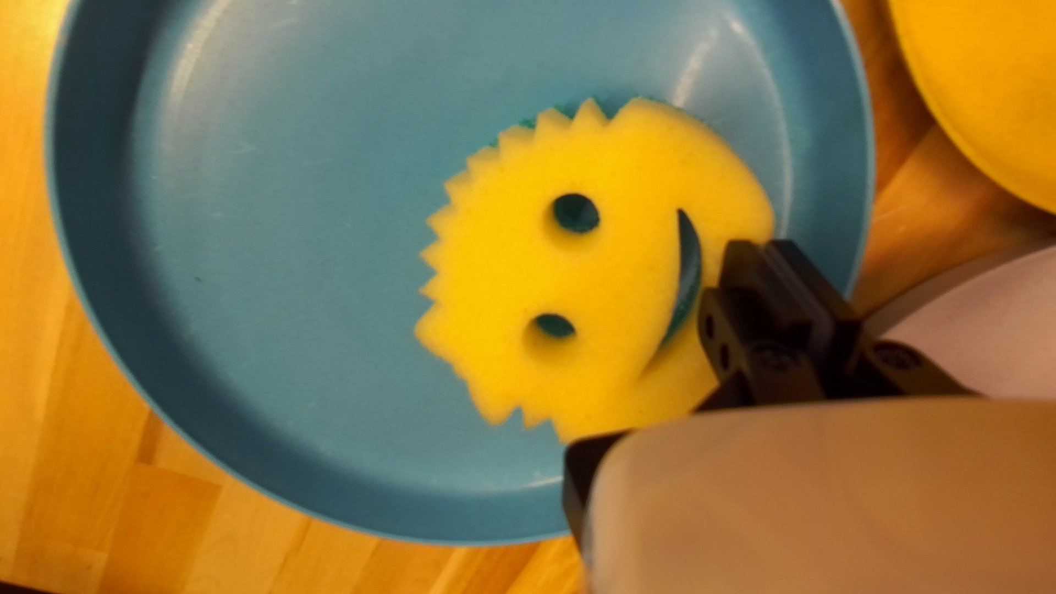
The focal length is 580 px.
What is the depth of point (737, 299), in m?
0.138
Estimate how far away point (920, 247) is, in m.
0.223
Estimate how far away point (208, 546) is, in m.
0.262
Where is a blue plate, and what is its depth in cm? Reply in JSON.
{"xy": [247, 206], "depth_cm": 19.4}
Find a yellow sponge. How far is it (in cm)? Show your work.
Position in the image: (561, 273)
Opposite edges: (528, 426), (647, 99)
Apparent size = sqrt((647 - 528)^2 + (426 - 99)^2) = 348 px
Physical size: about 9.9 cm
Distance = focal length * physical size / apparent size = 580 * 9.9 / 348 = 16.5 cm
